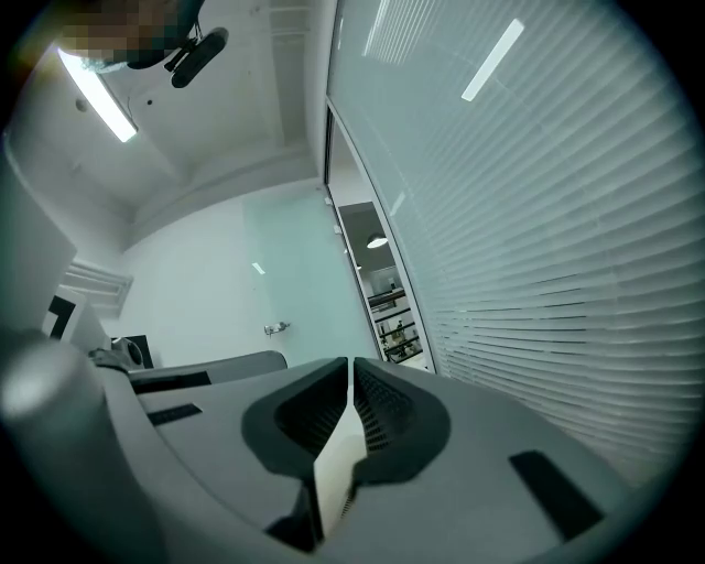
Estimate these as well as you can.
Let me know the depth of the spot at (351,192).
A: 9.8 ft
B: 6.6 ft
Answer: B: 6.6 ft
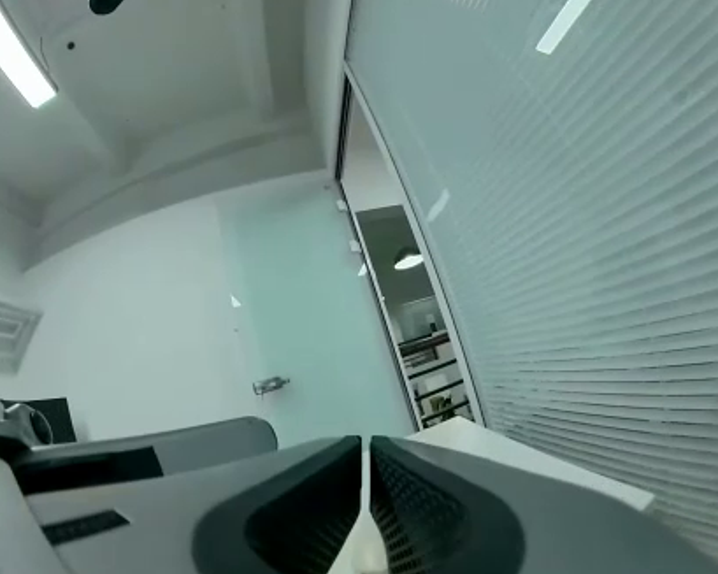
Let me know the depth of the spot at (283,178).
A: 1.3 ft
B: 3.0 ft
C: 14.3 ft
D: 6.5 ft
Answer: D: 6.5 ft
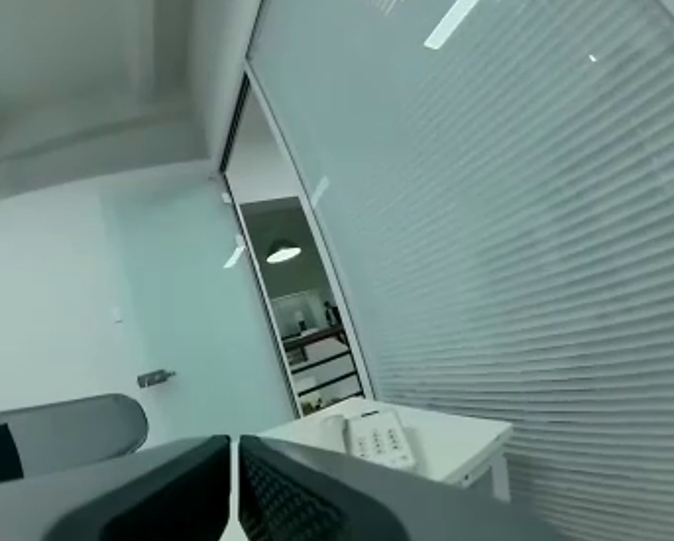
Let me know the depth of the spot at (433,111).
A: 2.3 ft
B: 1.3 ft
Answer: A: 2.3 ft
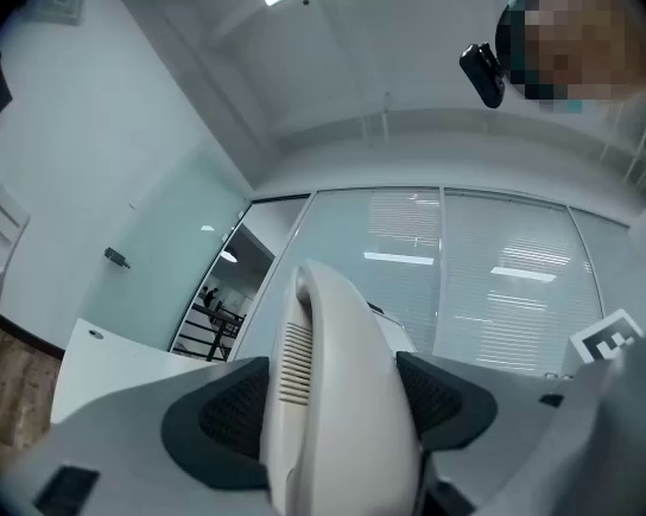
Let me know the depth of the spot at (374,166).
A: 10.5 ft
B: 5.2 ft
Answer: B: 5.2 ft
